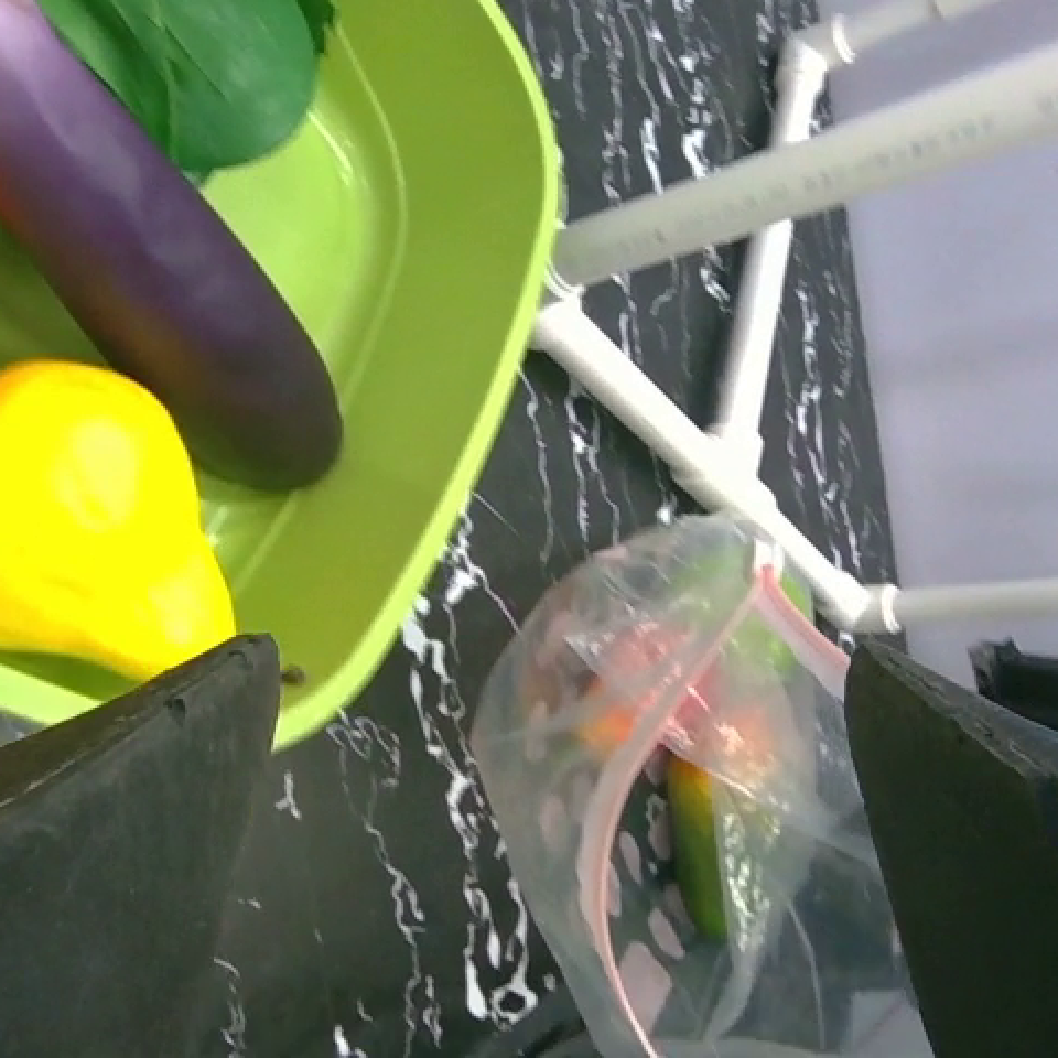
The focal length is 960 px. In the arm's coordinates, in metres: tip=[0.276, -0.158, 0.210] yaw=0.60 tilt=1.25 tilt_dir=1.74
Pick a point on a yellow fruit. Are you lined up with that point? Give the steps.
Yellow fruit: at (40, 541)
Where the gripper would land if lowered vertically: (26, 667)
Gap right in the image ≈ -0.027 m
Gap up in the image ≈ 0.027 m
Image right, in the arm's axes = (cos(yaw), sin(yaw)) = (cos(0.60), sin(0.60)) = (0.825, 0.565)
Image up, in the arm's axes = (-sin(yaw), cos(yaw)) = (-0.565, 0.825)
Move = gap right * image right + gap up * image up = -0.027 * (0.825, 0.565) + 0.027 * (-0.565, 0.825) = (-0.038, 0.007) m
Goal = tip + move = (0.276, -0.158) + (-0.038, 0.007) = (0.238, -0.151) m
Length of the move = sqrt((-0.038)^2 + 0.007^2) = 0.039 m
Lined up (within 0.02 m)? 0.039 >= 0.02, so no
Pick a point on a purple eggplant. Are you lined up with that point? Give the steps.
Purple eggplant: at (170, 296)
Where the gripper would land if lowered vertically: (26, 667)
Gap right in the image ≈ -0.003 m
Gap up in the image ≈ 0.092 m
Image right, in the arm's axes = (cos(yaw), sin(yaw)) = (cos(0.60), sin(0.60)) = (0.825, 0.565)
Image up, in the arm's axes = (-sin(yaw), cos(yaw)) = (-0.565, 0.825)
Move = gap right * image right + gap up * image up = -0.003 * (0.825, 0.565) + 0.092 * (-0.565, 0.825) = (-0.054, 0.074) m
Goal = tip + move = (0.276, -0.158) + (-0.054, 0.074) = (0.222, -0.084) m
Length of the move = sqrt((-0.054)^2 + 0.074^2) = 0.092 m
Lined up (within 0.02 m)? 0.092 >= 0.02, so no
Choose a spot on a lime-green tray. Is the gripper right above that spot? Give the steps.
Lime-green tray: at (397, 210)
Where the gripper would land if lowered vertically: (26, 667)
Gap right in the image ≈ 0.114 m
Gap up in the image ≈ 0.181 m
Image right, in the arm's axes = (cos(yaw), sin(yaw)) = (cos(0.60), sin(0.60)) = (0.825, 0.565)
Image up, in the arm's axes = (-sin(yaw), cos(yaw)) = (-0.565, 0.825)
Move = gap right * image right + gap up * image up = 0.114 * (0.825, 0.565) + 0.181 * (-0.565, 0.825) = (-0.008, 0.214) m
Goal = tip + move = (0.276, -0.158) + (-0.008, 0.214) = (0.268, 0.056) m
Length of the move = sqrt((-0.008)^2 + 0.214^2) = 0.214 m
Lined up (within 0.02 m)? 0.214 >= 0.02, so no
